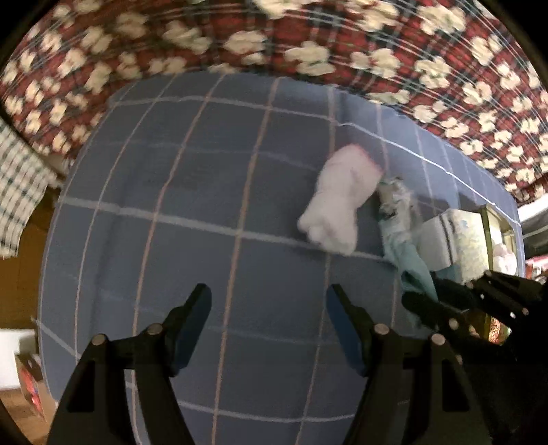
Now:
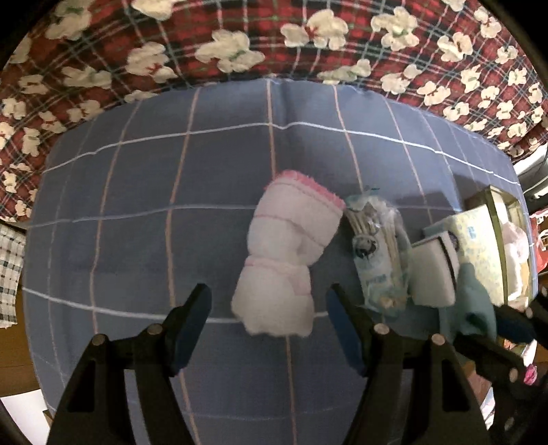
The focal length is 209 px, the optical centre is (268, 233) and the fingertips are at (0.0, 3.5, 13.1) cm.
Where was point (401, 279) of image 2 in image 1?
[412, 239]
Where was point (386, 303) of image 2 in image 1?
[401, 253]
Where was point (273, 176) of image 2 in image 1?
[331, 152]
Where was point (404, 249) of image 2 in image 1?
[415, 223]
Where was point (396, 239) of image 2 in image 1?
[410, 210]
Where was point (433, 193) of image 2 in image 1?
[440, 200]
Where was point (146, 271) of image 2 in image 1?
[223, 192]
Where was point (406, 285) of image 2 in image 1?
[414, 247]
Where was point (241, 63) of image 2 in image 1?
[315, 69]
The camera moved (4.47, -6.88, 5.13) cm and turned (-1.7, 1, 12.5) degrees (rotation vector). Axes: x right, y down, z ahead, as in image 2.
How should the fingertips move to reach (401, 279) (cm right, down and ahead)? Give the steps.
In image 1: (412, 239)
Lens distortion: too large to triangulate
Estimated depth ≈ 13.7 cm
Right of the camera ≈ 10.5 cm
Down from the camera ≈ 3.6 cm
From the fingertips = (right, down, depth) - fingertips = (10.5, 3.6, 13.7) - (0.0, 3.5, 13.1) = (10.5, 0.1, 0.6) cm
Between the fingers? no
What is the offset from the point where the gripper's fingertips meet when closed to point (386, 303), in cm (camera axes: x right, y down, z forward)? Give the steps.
In image 1: (401, 253)
Lens distortion: too large to triangulate
Estimated depth ≈ 13.8 cm
Right of the camera ≈ 9.3 cm
Down from the camera ≈ 5.5 cm
From the fingertips = (right, down, depth) - fingertips = (9.3, 5.5, 13.8) - (0.0, 3.5, 13.1) = (9.3, 2.0, 0.7) cm
Between the fingers? no
